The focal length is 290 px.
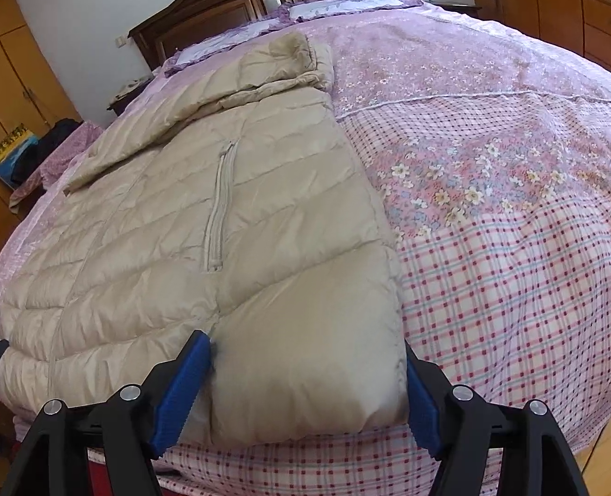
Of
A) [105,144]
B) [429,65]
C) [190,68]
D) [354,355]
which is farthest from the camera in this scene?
[190,68]

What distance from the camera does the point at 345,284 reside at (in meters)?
0.104

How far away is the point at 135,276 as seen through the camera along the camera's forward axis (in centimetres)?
14.9

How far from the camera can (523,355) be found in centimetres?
9.2

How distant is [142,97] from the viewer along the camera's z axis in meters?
1.052

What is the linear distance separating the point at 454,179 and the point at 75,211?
42.5cm

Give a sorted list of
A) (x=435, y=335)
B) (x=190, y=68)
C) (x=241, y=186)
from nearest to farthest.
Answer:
(x=435, y=335), (x=241, y=186), (x=190, y=68)

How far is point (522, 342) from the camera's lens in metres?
0.094

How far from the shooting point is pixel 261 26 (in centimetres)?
124.3

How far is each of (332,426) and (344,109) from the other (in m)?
0.263

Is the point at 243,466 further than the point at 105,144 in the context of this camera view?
No

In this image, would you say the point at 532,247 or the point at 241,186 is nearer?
the point at 532,247

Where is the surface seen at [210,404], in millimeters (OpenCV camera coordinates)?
(-37, 61, 96)

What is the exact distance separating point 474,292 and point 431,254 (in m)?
0.029

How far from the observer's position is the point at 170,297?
13.1cm

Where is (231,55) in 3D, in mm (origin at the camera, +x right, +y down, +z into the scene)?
(-284, -770, 929)

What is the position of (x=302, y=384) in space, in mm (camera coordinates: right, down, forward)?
(-1, 42, 82)

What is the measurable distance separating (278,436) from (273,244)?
0.276 ft

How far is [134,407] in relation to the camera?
60mm

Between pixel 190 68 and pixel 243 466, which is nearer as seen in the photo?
pixel 243 466

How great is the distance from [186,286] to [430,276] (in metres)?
0.118

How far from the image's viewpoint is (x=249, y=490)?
0.093 m

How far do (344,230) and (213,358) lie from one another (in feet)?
0.258
